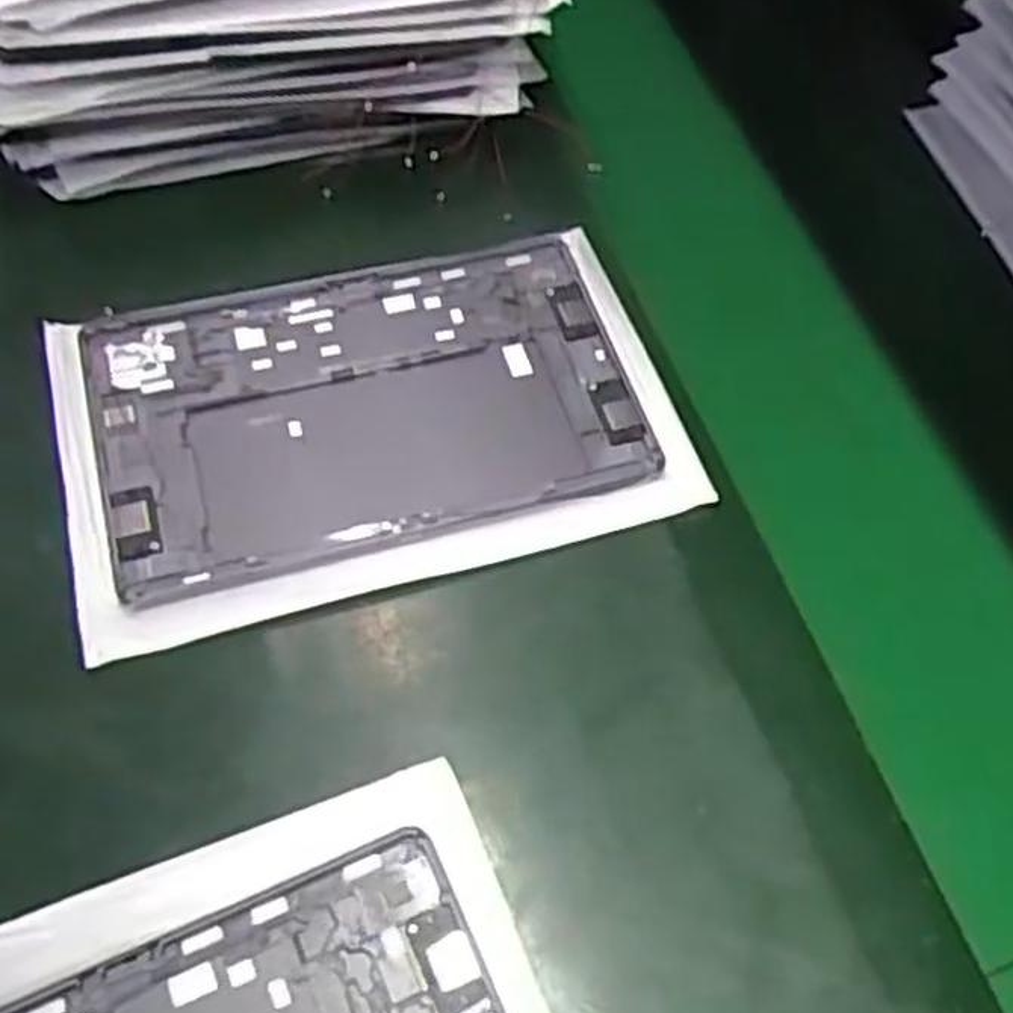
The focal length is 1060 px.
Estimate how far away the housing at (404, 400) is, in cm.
52.3
